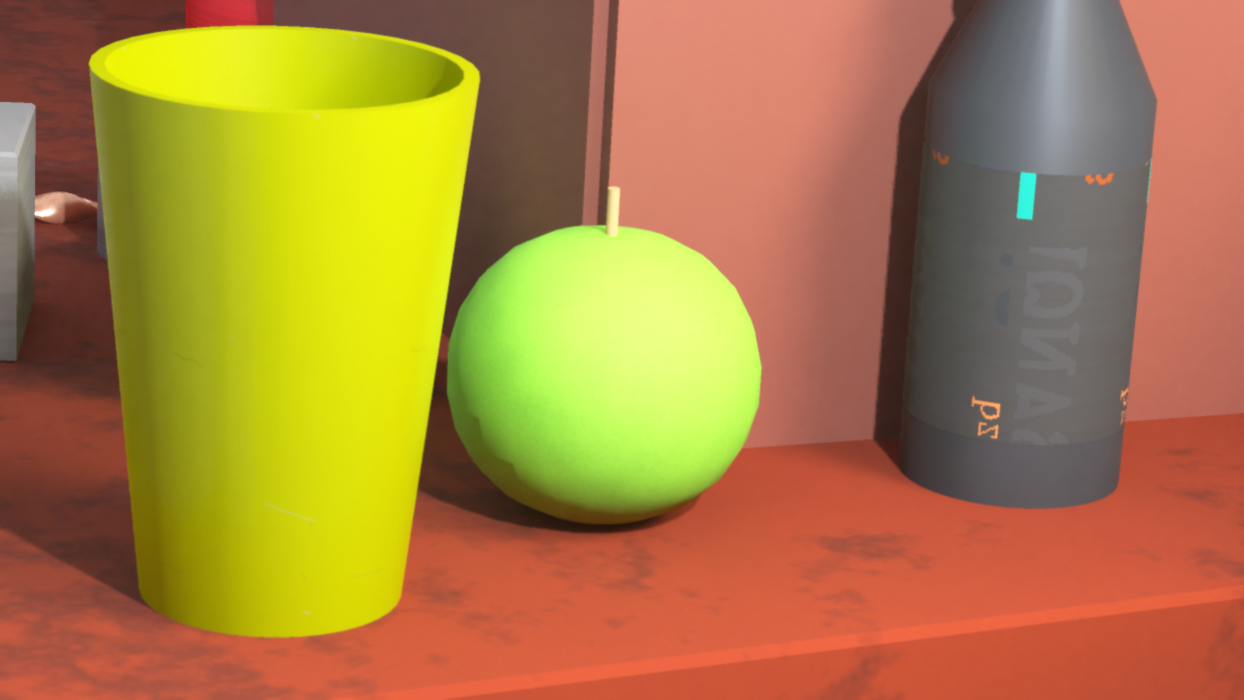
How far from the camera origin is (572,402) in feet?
2.444

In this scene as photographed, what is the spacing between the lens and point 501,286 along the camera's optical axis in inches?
29.92

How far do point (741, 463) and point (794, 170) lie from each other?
0.222ft

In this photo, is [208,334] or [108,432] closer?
[208,334]

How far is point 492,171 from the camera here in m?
0.864

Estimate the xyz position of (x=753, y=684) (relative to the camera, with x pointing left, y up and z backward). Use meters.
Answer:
(-0.026, -0.066, -0.715)

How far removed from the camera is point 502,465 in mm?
760

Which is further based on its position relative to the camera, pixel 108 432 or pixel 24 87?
pixel 24 87

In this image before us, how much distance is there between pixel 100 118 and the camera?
2.254ft

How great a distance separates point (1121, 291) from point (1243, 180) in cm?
7.8

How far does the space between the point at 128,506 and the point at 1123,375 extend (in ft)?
0.730

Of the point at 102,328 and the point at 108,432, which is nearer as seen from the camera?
the point at 108,432

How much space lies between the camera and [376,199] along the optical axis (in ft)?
2.219

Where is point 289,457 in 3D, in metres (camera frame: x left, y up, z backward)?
(0.064, -0.021, -0.691)

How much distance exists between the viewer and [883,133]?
2.697ft

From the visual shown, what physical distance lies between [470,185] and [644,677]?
0.685ft

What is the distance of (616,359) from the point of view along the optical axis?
0.744 m

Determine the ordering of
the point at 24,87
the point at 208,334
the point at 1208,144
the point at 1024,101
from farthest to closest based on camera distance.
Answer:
the point at 24,87 → the point at 1208,144 → the point at 1024,101 → the point at 208,334

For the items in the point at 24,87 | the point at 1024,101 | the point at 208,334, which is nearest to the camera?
the point at 208,334

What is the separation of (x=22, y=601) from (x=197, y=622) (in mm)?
37

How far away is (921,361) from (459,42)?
151mm

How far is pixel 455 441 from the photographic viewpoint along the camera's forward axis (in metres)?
0.826

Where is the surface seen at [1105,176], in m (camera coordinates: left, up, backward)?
(-0.105, 0.038, -0.784)
